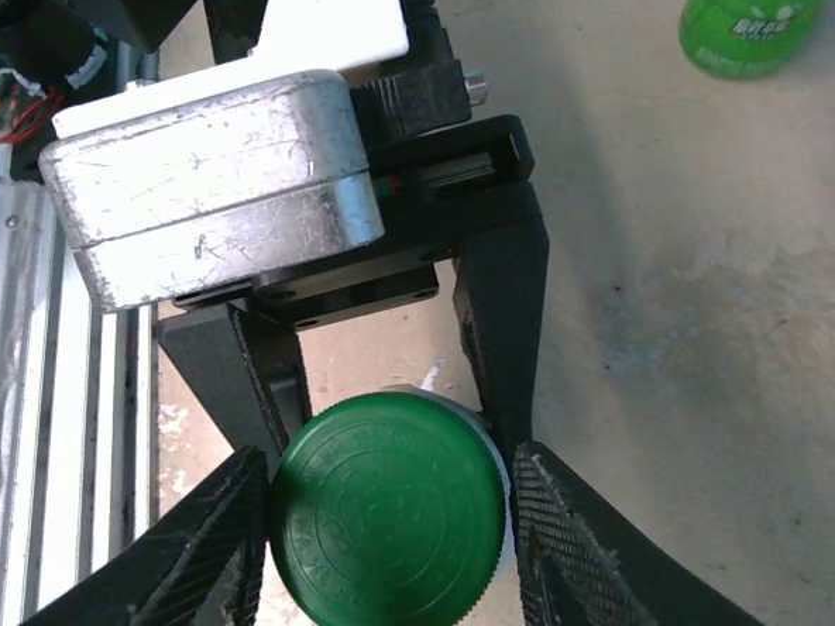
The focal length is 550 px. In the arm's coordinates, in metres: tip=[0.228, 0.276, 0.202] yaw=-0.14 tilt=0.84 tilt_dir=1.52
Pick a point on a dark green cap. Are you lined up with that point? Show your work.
Dark green cap: at (387, 506)
Spot straight below the gripper: (392, 472)
Error right in the image ≈ -0.001 m
Error up in the image ≈ -0.005 m
Image right, in the arm's axes = (cos(yaw), sin(yaw)) = (cos(-0.14), sin(-0.14)) = (0.990, -0.140)
Image up, in the arm's axes = (-sin(yaw), cos(yaw)) = (0.140, 0.990)
Move = error right × image right + error up × image up = -0.001 × (0.990, -0.140) + (-0.005) × (0.140, 0.990) = (-0.002, -0.005) m
Goal = tip + move = (0.228, 0.276) + (-0.002, -0.005) = (0.226, 0.271) m
Distance to move = √((-0.002)² + (-0.005)²) = 0.005 m
Lined up (within 0.02 m)? 0.005 < 0.02, so yes
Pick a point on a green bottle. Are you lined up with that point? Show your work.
Green bottle: at (756, 6)
Spot straight below the gripper: (392, 472)
Error right in the image ≈ 0.178 m
Error up in the image ≈ 0.233 m
Image right, in the arm's axes = (cos(yaw), sin(yaw)) = (cos(-0.14), sin(-0.14)) = (0.990, -0.140)
Image up, in the arm's axes = (-sin(yaw), cos(yaw)) = (0.140, 0.990)
Move = error right × image right + error up × image up = 0.178 × (0.990, -0.140) + 0.233 × (0.140, 0.990) = (0.209, 0.206) m
Goal = tip + move = (0.228, 0.276) + (0.209, 0.206) = (0.437, 0.482) m
Distance to move = √(0.209² + 0.206²) = 0.293 m
Lined up (within 0.02 m)? 0.293 ≥ 0.02, so no
